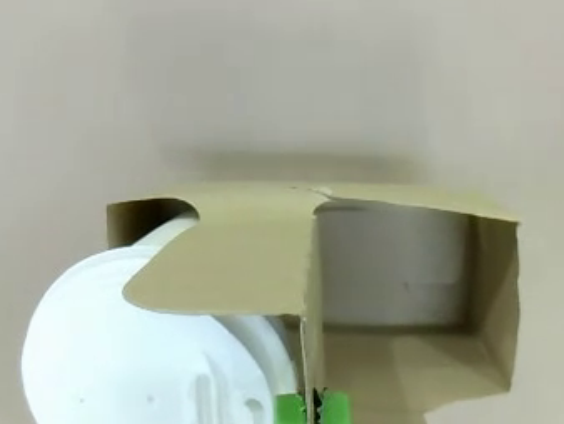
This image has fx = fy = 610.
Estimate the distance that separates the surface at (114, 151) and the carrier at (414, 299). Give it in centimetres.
24.6
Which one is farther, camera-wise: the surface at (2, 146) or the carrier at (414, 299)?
surface at (2, 146)
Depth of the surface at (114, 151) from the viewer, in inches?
17.6
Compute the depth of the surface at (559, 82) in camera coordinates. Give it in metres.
0.411
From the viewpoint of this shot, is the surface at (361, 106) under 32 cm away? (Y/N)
N.
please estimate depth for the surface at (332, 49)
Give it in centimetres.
42.2
